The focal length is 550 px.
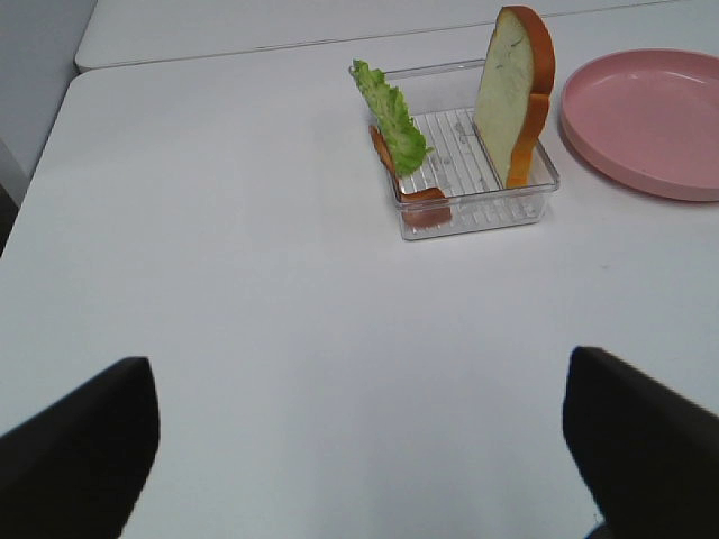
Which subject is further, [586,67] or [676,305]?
[586,67]

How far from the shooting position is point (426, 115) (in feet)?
1.92

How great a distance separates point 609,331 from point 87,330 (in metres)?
0.39

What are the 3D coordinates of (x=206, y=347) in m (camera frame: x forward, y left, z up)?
(0.414, 0.113, -0.077)

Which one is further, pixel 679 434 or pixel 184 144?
pixel 184 144

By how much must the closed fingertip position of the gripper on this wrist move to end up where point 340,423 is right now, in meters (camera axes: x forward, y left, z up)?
(0.250, 0.011, -0.088)

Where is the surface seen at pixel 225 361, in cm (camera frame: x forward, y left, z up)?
(40.6, 9.7, -8.5)

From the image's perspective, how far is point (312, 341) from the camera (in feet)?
1.35

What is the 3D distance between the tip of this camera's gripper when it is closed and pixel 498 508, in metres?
0.26

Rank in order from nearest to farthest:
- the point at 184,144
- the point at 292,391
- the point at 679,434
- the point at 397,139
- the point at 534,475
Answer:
the point at 679,434 → the point at 534,475 → the point at 292,391 → the point at 397,139 → the point at 184,144

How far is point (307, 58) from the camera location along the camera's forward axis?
2.202 feet

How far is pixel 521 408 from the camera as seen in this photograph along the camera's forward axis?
371mm

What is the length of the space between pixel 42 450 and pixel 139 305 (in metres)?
0.38

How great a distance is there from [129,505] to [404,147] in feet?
1.39

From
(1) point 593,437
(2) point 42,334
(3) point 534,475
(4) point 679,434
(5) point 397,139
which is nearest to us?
(4) point 679,434

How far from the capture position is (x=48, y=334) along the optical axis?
0.43m

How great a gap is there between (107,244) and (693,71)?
0.60 meters

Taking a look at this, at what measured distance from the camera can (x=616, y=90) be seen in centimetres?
58.4

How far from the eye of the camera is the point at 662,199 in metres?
0.49

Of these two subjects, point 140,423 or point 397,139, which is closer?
point 140,423

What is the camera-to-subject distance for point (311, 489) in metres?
0.34

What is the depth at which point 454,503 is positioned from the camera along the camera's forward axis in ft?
1.09

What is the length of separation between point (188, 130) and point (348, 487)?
1.332ft

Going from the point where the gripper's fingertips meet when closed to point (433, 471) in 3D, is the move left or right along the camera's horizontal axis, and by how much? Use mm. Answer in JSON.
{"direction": "right", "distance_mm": 47}

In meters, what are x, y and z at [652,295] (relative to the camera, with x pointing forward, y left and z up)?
(0.424, -0.223, -0.039)

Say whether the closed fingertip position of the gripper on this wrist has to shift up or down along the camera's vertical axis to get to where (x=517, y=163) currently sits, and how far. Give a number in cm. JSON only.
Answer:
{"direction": "up", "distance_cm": 10.1}

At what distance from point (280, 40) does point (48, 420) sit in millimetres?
676
